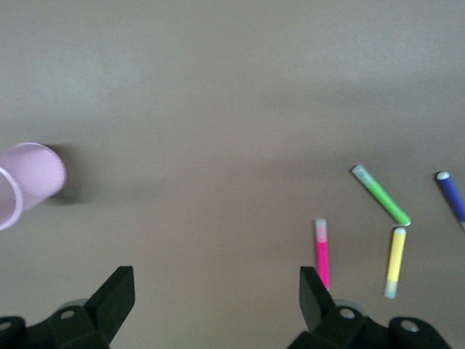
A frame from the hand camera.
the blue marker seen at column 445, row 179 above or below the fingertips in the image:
Above
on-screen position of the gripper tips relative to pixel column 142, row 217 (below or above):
Below
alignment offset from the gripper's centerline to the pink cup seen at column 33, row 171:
9.4 inches to the left, 2.1 inches up
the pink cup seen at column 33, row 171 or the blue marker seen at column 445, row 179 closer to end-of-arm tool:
The pink cup
